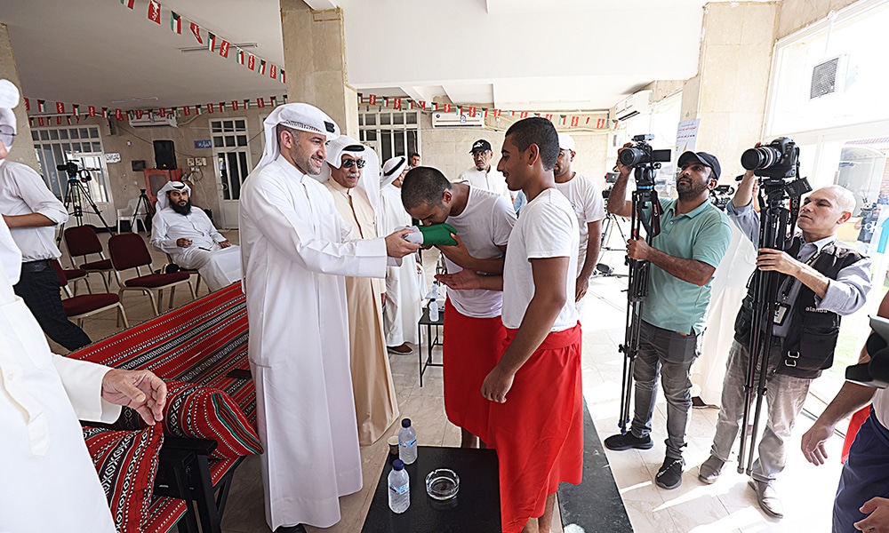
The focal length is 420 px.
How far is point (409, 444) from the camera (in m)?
1.58
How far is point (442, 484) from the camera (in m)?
1.49
